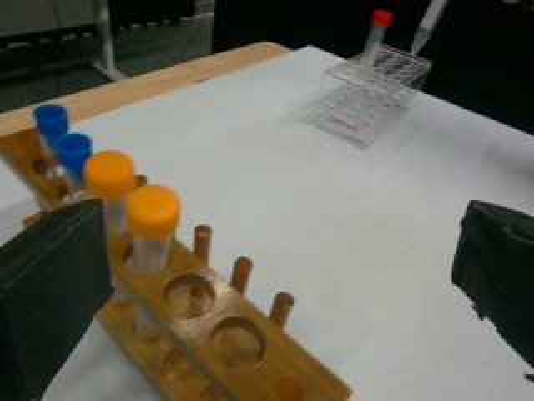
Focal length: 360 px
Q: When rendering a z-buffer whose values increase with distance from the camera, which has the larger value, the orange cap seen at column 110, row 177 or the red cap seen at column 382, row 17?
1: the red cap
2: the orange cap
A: 1
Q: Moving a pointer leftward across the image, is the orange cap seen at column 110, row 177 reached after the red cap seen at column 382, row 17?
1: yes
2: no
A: 1
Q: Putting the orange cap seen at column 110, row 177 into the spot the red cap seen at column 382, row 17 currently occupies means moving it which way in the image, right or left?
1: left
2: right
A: 2
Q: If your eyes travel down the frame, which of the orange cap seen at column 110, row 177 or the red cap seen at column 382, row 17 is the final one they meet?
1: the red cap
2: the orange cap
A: 2
